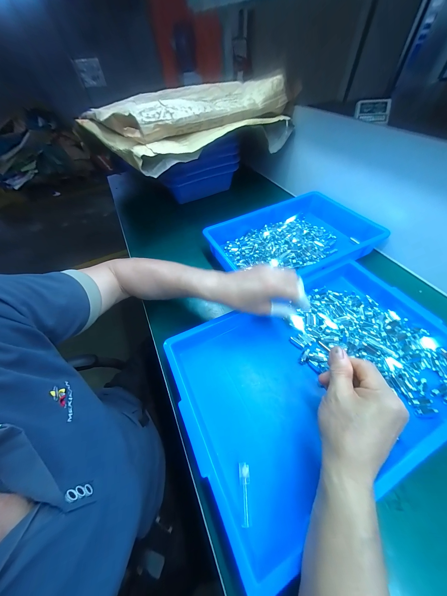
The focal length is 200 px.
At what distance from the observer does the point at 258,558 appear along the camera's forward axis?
208mm

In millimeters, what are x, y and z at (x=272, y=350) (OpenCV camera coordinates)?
(88, 96, 364)

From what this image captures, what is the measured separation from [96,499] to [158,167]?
21.82 inches

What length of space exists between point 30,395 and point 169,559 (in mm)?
383

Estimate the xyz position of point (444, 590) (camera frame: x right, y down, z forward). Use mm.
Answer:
(226, 299, 206)

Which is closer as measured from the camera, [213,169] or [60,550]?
[60,550]

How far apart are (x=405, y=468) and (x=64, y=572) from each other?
0.340 m

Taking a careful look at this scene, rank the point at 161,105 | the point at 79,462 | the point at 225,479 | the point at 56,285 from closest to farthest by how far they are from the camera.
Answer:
the point at 79,462 < the point at 225,479 < the point at 56,285 < the point at 161,105

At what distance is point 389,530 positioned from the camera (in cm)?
22.9

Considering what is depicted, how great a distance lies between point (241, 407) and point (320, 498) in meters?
0.138

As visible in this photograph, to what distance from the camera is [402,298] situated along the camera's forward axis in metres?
0.369

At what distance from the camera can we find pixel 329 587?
0.160 m

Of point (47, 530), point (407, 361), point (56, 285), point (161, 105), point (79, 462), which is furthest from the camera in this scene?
point (161, 105)

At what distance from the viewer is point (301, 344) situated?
36.0cm

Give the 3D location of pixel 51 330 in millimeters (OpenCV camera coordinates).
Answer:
(-231, 43, 271)

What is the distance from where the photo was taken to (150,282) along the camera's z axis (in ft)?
1.185

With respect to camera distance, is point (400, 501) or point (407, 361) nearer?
point (400, 501)

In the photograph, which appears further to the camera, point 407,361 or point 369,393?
point 407,361

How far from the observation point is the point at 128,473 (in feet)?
1.000

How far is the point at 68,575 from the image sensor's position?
6.37 inches

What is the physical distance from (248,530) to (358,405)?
188 millimetres

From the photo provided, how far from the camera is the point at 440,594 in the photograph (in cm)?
20.5

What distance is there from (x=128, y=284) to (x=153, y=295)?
4.8 cm
